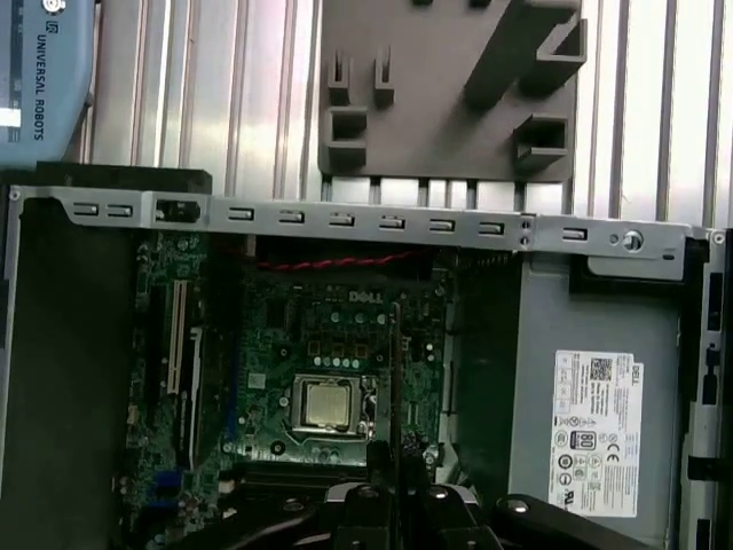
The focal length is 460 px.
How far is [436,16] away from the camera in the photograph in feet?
1.196

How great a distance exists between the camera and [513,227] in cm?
20.0

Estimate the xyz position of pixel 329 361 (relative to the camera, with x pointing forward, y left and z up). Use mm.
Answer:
(347, 27, -61)

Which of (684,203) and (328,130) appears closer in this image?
(328,130)

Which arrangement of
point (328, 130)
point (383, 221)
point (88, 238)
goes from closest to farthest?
point (383, 221), point (88, 238), point (328, 130)

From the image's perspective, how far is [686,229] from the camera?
202mm

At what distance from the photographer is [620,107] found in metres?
0.370

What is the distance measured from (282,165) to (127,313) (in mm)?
166

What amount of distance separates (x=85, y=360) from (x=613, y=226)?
12.45 inches

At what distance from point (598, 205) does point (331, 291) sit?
8.97 inches

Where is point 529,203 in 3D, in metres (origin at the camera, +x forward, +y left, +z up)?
(0.369, -0.134, 0.063)

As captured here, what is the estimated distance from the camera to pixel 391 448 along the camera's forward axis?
0.149 meters

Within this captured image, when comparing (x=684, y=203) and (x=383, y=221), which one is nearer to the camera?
(x=383, y=221)

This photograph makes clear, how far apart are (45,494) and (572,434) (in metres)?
0.291

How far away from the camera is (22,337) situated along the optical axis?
0.754 feet

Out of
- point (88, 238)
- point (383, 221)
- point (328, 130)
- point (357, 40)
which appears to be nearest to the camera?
point (383, 221)

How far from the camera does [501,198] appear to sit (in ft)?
1.211

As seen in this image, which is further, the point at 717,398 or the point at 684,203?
the point at 684,203

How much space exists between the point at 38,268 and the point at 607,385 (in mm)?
293

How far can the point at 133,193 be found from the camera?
198 millimetres

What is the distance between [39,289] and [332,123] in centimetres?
21.3

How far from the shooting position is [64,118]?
13.17 inches

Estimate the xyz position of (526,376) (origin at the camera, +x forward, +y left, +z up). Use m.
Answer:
(0.214, -0.076, -0.045)
